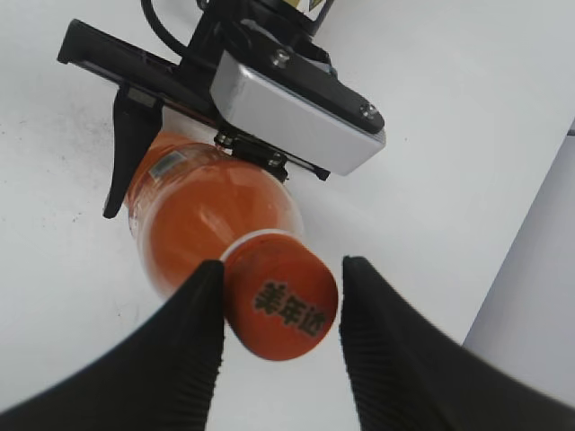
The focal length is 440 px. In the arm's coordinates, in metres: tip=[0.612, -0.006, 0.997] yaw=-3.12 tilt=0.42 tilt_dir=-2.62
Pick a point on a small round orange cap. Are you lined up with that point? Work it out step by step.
Small round orange cap: pixel (279, 305)
Spot straight below the gripper: (285, 291)
Error right in the image ≈ -0.007 m
Error up in the image ≈ 0.003 m
Image right, in the arm's axes = (cos(yaw), sin(yaw)) = (cos(-3.12), sin(-3.12)) = (-1.000, -0.022)
Image up, in the arm's axes = (-sin(yaw), cos(yaw)) = (0.022, -1.000)
Move = error right * image right + error up * image up = -0.007 * (-1.000, -0.022) + 0.003 * (0.022, -1.000) = (0.007, -0.003) m
Goal = tip + move = (0.612, -0.006) + (0.007, -0.003) = (0.619, -0.009) m
Length of the move = sqrt(0.007^2 + (-0.003)^2) = 0.008 m
Lined up (within 0.02 m)? 0.008 < 0.02, so yes
